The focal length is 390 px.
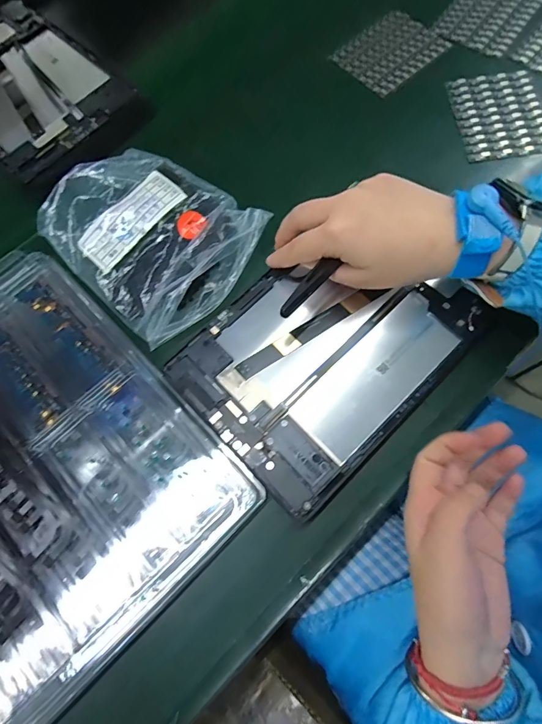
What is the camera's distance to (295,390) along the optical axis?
28.2 cm

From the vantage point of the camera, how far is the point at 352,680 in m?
0.396

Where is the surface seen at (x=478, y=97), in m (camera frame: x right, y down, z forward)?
(0.202, -0.259, 0.380)

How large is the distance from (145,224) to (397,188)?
204mm

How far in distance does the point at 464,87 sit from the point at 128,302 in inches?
15.17

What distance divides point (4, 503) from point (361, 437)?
0.796ft

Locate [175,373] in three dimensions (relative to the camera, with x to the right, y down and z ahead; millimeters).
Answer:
(-72, 8, 291)

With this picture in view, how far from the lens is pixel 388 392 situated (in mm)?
279

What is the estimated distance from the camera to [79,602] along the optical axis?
24.4cm

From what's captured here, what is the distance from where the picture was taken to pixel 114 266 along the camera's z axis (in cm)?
33.1

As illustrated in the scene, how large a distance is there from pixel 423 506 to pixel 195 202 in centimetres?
29.5

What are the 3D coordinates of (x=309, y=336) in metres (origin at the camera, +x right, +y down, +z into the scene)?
(0.029, -0.019, 0.295)

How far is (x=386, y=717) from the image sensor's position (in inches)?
9.56

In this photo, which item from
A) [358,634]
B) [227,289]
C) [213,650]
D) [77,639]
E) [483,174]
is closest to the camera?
[77,639]

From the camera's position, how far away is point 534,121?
1.201 feet

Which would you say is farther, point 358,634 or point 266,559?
point 358,634

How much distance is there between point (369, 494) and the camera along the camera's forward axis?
0.284m

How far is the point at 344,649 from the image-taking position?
404 mm

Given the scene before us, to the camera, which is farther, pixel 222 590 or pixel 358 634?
pixel 358 634

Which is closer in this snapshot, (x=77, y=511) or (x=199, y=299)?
(x=77, y=511)

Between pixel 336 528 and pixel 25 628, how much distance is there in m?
0.206

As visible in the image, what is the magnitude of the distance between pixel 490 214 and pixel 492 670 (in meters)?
0.248

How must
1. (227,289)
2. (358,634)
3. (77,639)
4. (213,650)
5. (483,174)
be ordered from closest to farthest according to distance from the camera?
(77,639) → (213,650) → (227,289) → (483,174) → (358,634)
